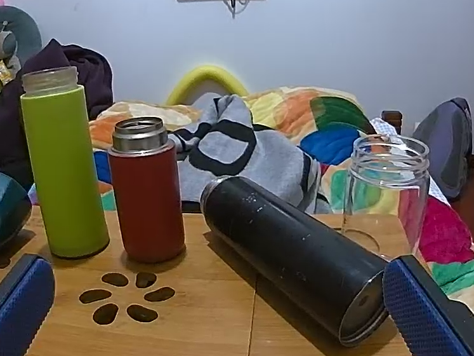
If the photo is revealed on screen with a downward wipe, which of the green bottle at (x=52, y=102) or the black tumbler cup shows up first?
the green bottle
Scrolling through this picture from its upper end, which of the black tumbler cup or the green bottle at (x=52, y=102) do you come across first?
the green bottle
To centre the red flask in the next shot, should the wrist yaw left or right?
left
If a finger tracing straight across the picture must touch the red flask before the green bottle at (x=52, y=102), does it start from the right or left?
right
Suppose a robot drags the black tumbler cup a little to the left. Relative to the image, is that toward the centre or away from the centre?
toward the centre
Once the image is turned upside down by a half-turn rotation, is the black tumbler cup on the left or right of the green bottle at (x=52, y=102)?
left
